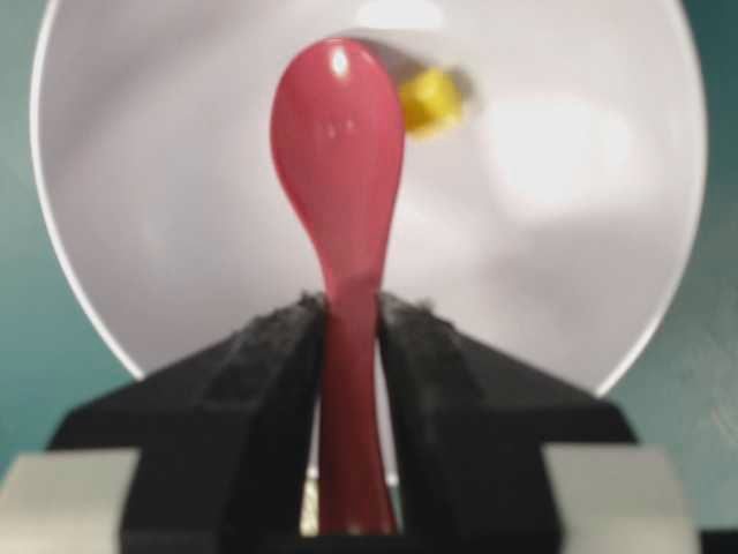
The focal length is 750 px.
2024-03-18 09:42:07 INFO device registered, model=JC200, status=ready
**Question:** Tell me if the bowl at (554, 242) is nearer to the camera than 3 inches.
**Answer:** No

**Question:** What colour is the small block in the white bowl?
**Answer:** Yellow

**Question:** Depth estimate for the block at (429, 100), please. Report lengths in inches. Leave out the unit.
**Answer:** 8.0

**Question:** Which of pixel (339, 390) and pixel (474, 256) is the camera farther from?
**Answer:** pixel (474, 256)

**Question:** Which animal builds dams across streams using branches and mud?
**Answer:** Beavers build dams across streams using branches and mud.

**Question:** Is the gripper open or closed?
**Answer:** Closed, holding an object

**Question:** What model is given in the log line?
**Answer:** The model is JC200.

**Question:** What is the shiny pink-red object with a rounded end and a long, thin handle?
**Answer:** A spoon

